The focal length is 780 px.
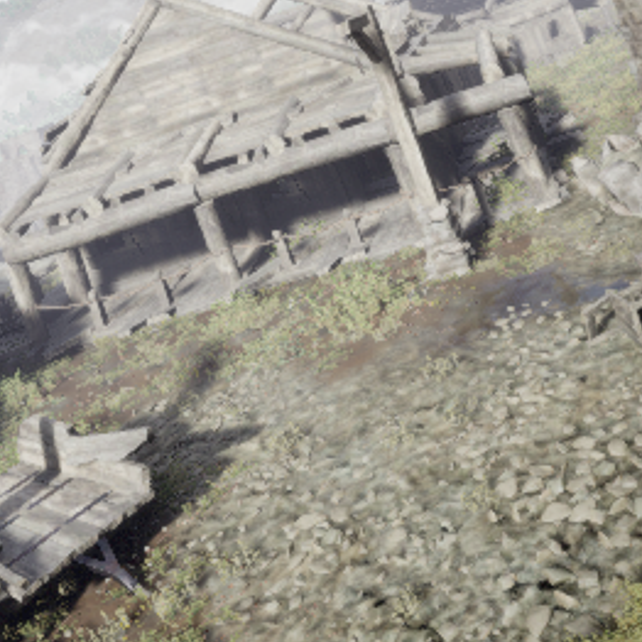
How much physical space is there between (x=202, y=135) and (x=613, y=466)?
40.6 feet

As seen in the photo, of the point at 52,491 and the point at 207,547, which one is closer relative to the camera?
the point at 207,547

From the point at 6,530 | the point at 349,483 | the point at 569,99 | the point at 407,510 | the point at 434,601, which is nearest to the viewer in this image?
the point at 434,601

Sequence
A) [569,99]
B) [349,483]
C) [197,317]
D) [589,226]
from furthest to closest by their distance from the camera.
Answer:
[569,99], [197,317], [589,226], [349,483]

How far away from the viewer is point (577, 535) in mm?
7144

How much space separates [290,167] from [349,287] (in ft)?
11.0

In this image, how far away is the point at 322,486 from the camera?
9.53 metres

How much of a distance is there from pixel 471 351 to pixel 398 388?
1108mm

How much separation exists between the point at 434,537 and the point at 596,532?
158 cm

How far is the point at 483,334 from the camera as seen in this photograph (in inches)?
438

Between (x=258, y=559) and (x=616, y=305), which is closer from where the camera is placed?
(x=258, y=559)

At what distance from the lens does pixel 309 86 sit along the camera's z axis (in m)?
17.5

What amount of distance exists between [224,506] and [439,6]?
3901cm

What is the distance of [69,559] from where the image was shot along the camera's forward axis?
9392mm

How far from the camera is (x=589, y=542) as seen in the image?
23.0ft

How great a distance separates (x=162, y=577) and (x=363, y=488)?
2.23 meters

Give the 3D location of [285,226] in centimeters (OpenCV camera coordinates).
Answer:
(-75, -233, 1880)

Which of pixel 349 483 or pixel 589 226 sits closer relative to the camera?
pixel 349 483

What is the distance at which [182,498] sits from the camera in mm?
10710

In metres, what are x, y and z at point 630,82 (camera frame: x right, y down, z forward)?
(8.13, -6.19, 18.85)

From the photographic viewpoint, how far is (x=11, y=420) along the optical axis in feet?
50.7

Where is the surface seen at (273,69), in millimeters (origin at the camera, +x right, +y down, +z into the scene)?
(-1076, -5760, 17507)

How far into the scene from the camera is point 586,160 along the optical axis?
15394 millimetres
